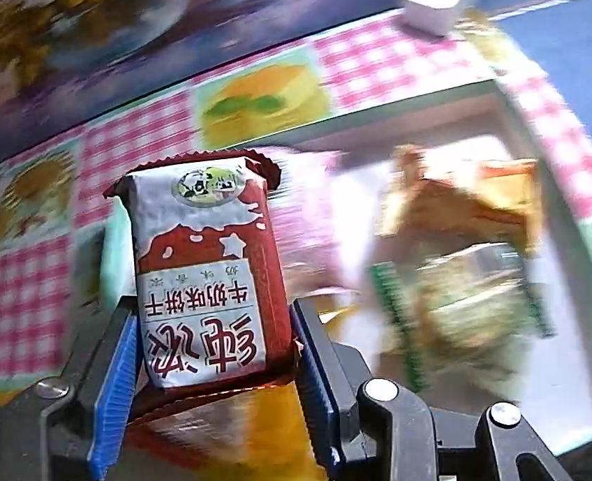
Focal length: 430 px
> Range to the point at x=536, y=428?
Roughly 0.187 m
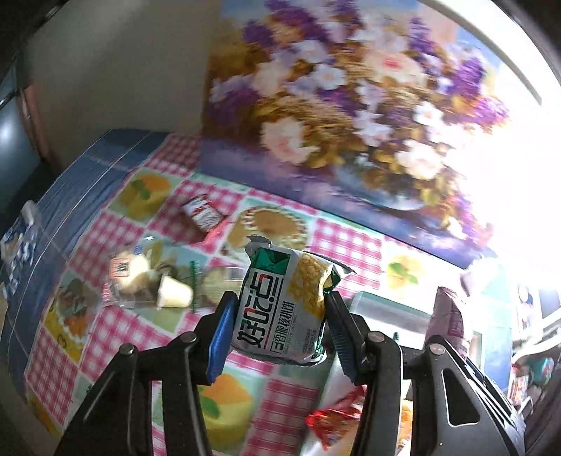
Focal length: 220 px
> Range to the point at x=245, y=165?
Roughly 0.338 m
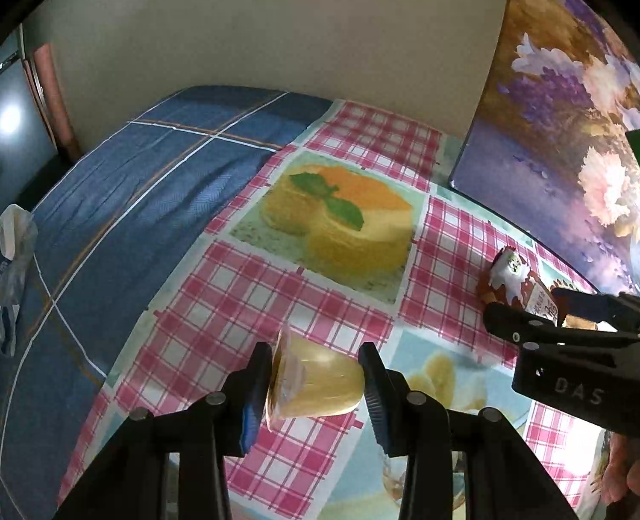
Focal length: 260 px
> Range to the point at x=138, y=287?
Roughly 0.140 m
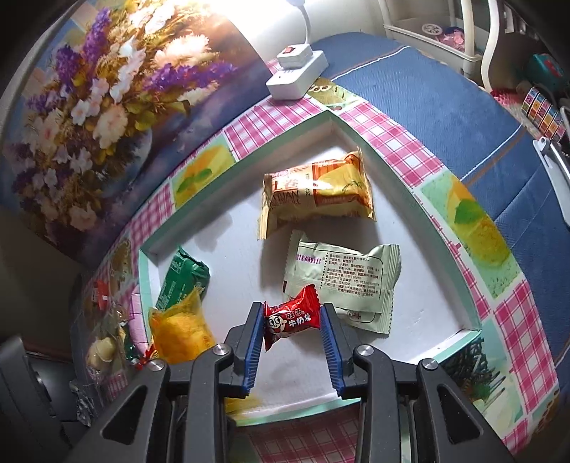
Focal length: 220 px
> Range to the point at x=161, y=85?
Roughly 0.206 m
